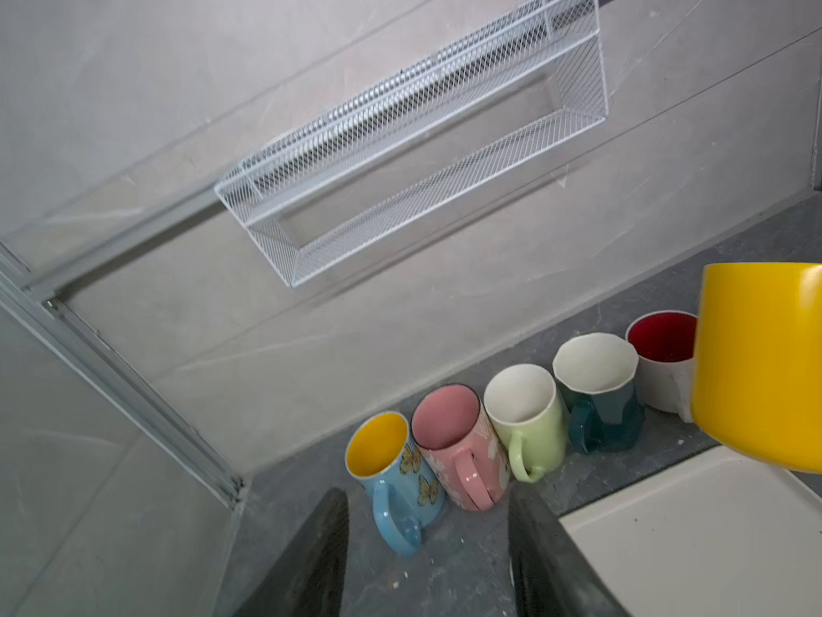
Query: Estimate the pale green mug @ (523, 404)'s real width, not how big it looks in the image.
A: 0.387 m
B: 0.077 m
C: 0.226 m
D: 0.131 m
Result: B
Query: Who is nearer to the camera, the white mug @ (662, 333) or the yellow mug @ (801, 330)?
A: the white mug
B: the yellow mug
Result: B
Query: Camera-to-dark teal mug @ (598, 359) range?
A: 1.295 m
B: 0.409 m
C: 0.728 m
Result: B
